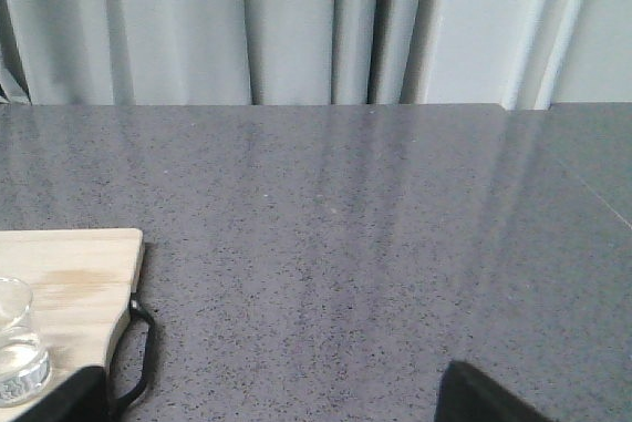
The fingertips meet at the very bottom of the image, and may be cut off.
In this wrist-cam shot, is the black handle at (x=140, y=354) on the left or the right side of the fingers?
left
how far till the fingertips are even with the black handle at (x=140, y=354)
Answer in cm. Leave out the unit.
22.7
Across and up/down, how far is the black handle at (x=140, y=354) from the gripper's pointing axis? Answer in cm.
left: 9.5, down: 12.5
